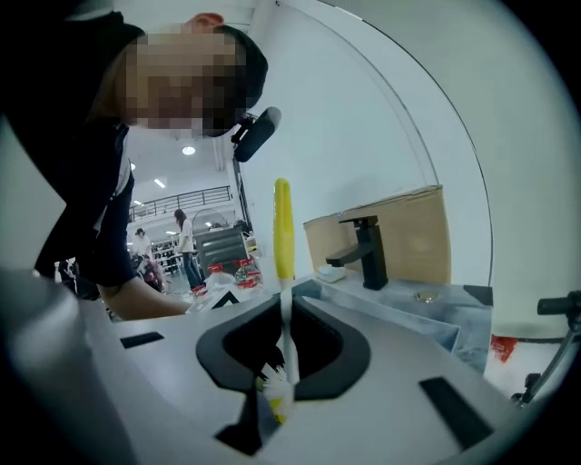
The spot at pixel (198, 219) sits 4843 millimetres from the camera.
The distance from the camera to the black faucet at (363, 250) is 279 millimetres.
Seen from the camera, the spot at pixel (172, 243) lies at a depth of 4355 millimetres.
The Euclidean distance from the spot at pixel (197, 237) to the black faucet at (363, 250) measures 1388 millimetres.
In this image, the depth of the spot at pixel (377, 272) is roughly 291 millimetres.
Between the spot at pixel (330, 108) and the spot at pixel (197, 237), the lens is nearest to the spot at pixel (330, 108).
The spot at pixel (359, 301) has a depth from the camera of 272 millimetres.
Relative to the camera, the spot at pixel (404, 254) sits at a depth of 294 millimetres.
